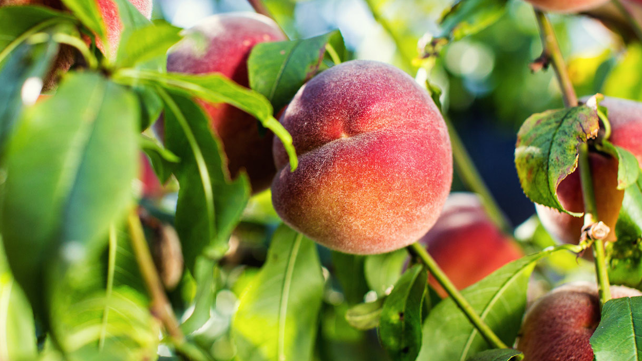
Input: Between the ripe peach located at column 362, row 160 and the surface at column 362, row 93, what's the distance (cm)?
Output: 2.9
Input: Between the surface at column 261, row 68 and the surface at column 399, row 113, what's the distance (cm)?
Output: 6.4
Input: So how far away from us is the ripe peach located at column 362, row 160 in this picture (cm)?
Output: 33.3
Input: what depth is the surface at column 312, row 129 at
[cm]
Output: 34.0
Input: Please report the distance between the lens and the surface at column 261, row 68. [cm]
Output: 36.0
